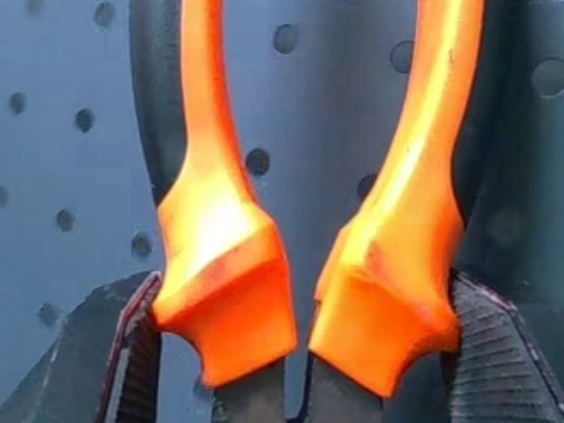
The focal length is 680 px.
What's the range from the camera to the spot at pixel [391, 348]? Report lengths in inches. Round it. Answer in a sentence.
The depth of the spot at pixel [391, 348] is 3 in.
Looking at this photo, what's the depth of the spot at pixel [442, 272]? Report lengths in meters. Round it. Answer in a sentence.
The distance between the lens and the spot at pixel [442, 272] is 0.09 m.
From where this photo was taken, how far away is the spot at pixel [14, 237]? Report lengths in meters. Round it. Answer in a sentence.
The spot at pixel [14, 237] appears at a camera distance of 0.16 m.
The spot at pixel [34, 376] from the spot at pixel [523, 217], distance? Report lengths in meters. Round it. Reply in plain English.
Straight-line distance, the spot at pixel [34, 376] to the spot at pixel [523, 217]: 0.08 m.
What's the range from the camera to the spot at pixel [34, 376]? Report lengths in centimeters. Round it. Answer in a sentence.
From where the picture was taken, the spot at pixel [34, 376] is about 7 cm away.
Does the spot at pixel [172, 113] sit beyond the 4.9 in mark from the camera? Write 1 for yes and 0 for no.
0
